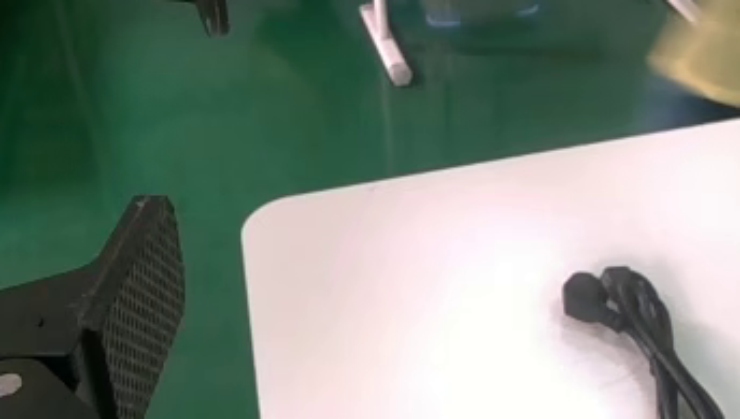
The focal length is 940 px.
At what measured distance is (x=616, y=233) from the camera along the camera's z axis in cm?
83.7

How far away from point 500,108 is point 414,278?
1824 mm

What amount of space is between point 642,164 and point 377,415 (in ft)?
1.330

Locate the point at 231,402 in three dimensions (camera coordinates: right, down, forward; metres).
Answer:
(-0.254, 0.356, 1.766)

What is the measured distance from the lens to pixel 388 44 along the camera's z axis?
2.799 meters

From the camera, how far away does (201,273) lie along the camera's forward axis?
2070mm

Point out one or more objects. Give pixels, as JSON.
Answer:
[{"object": "coiled black power cable", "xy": [661, 368]}]

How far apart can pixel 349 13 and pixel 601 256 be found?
2.437 m

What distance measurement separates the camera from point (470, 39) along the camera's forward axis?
2926mm

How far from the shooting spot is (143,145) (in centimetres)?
251.6

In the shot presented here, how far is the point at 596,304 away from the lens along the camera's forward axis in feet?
2.368

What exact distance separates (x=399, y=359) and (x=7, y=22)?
9.412 ft

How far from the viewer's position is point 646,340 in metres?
0.682

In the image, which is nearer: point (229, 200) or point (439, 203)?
point (439, 203)

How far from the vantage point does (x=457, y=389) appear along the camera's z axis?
2.300 ft

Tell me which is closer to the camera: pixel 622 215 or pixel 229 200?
pixel 622 215

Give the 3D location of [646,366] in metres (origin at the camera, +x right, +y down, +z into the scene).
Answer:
(0.210, 0.119, 0.708)
